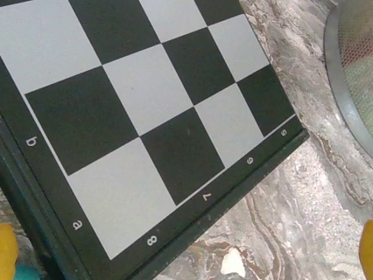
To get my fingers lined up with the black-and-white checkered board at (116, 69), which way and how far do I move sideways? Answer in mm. From here, 35 mm to the left.
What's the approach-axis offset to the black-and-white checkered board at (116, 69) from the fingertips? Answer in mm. Roughly 96 mm.
